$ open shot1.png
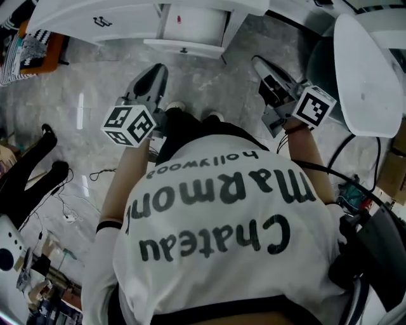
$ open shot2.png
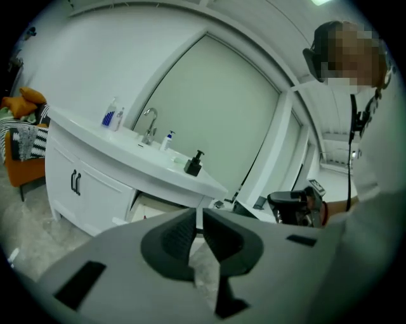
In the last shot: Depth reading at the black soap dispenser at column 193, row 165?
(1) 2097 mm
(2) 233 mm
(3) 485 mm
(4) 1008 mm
3
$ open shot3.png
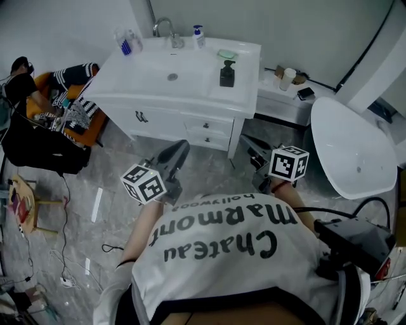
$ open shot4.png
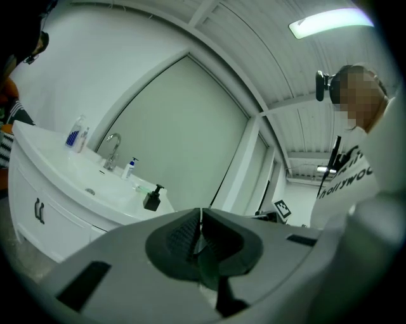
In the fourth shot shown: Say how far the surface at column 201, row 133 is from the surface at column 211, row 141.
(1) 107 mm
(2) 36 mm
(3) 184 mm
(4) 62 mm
3
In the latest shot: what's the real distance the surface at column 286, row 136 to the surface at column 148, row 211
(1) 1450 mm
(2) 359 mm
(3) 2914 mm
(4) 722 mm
3
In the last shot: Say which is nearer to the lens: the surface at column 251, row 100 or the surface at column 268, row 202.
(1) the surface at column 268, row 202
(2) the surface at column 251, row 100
2
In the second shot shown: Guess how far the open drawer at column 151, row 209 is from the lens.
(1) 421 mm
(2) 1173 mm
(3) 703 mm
1
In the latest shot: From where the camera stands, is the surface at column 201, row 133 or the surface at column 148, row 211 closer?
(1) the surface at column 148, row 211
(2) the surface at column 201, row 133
1
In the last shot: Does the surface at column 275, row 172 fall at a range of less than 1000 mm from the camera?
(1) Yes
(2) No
2
